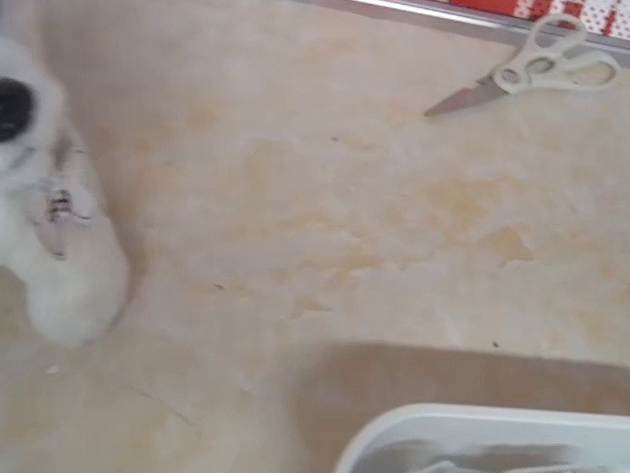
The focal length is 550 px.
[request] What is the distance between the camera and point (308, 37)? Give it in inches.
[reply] 18.0
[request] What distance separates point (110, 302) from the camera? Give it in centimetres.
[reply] 29.7
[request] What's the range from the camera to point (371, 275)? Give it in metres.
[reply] 0.355
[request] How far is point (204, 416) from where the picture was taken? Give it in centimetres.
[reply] 29.6
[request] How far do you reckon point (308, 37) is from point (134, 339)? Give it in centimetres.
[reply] 26.9
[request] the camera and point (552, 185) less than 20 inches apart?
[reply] Yes.
